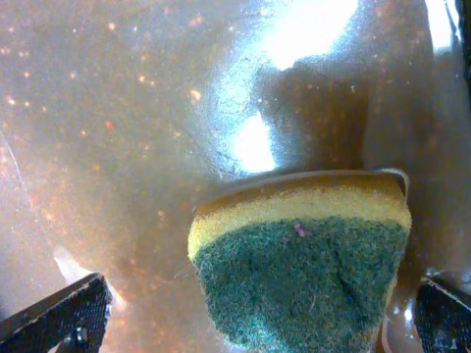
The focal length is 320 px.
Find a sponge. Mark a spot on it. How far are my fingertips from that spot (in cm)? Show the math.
Where the fingertips would meet: at (259, 292), depth ≈ 9.5 cm
Sponge: at (298, 239), depth ≈ 7.5 cm
Forward = object depth - fingertip depth = 7.5 - 9.5 = -2.0 cm
Right of the fingertips ≈ 0.9 cm
Down from the fingertips ≈ -2.0 cm
Straight-line distance = √(forward² + right² + down²) = √((-2.0)² + 0.9² + (-2.0)²) = 3.0 cm
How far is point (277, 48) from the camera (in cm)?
8.5
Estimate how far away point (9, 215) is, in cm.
11.0
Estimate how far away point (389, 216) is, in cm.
7.3
